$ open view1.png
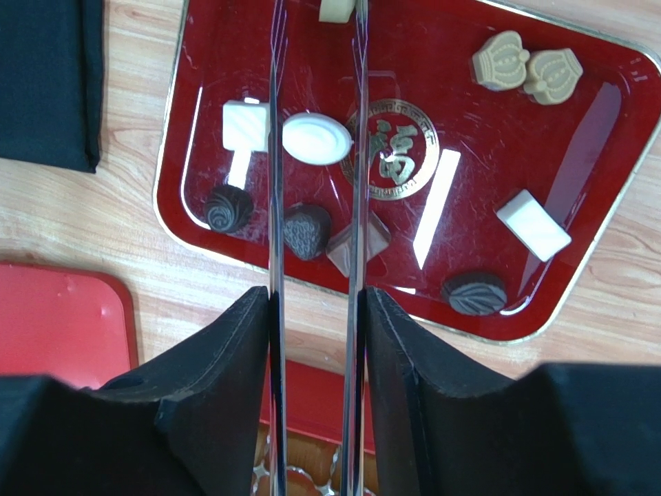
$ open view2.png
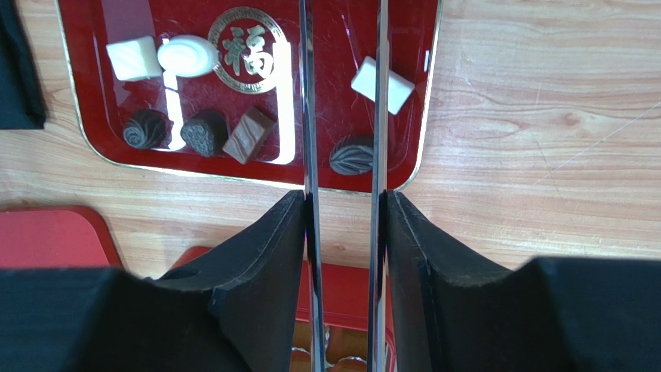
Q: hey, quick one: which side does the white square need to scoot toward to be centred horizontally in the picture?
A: right
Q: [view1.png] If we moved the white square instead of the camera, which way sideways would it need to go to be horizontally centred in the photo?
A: left
